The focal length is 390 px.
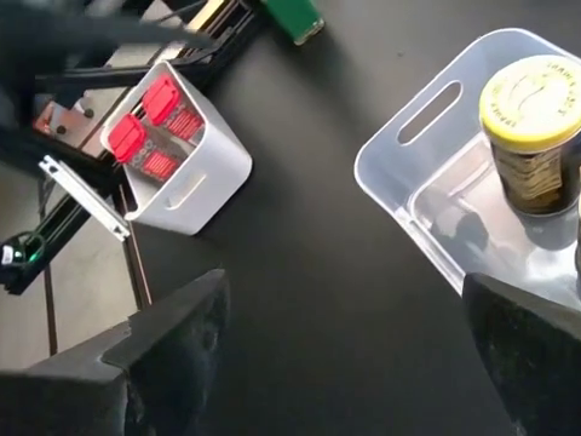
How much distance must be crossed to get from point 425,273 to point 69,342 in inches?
94.55

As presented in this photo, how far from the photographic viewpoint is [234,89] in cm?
53.4

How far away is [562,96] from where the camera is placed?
0.18 m

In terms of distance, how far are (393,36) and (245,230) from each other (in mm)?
256

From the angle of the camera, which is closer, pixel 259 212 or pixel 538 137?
pixel 538 137

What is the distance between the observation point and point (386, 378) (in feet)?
0.95

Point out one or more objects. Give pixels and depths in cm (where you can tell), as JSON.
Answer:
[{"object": "white bin", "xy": [203, 182], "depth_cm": 40.1}, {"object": "clear bin", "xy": [427, 115]}]

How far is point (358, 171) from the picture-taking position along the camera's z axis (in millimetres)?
268

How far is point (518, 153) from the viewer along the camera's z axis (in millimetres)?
194

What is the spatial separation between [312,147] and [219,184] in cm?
10.5

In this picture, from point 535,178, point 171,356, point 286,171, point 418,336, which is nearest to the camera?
point 171,356

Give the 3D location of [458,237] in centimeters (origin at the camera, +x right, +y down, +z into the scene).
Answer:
(12.9, 1.5, 29.4)

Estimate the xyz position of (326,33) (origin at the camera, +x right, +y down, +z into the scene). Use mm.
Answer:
(43, -219, 464)

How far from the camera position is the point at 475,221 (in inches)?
11.44

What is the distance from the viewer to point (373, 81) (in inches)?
15.58

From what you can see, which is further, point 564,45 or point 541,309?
point 564,45

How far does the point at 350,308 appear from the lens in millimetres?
326

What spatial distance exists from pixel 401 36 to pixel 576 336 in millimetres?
393
